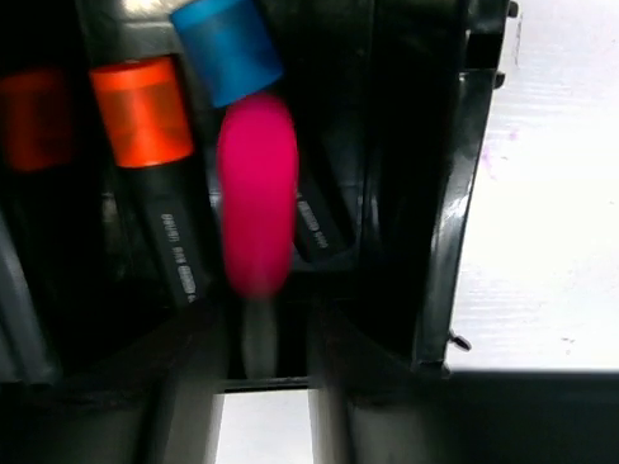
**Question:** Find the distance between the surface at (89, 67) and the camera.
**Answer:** 0.170 m

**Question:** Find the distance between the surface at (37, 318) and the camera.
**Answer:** 0.129 m

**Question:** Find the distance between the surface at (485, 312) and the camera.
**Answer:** 0.242 m

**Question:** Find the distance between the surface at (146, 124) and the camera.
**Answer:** 0.164 m

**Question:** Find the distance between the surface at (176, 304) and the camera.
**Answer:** 0.203 m

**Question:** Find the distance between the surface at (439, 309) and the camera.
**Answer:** 0.138 m

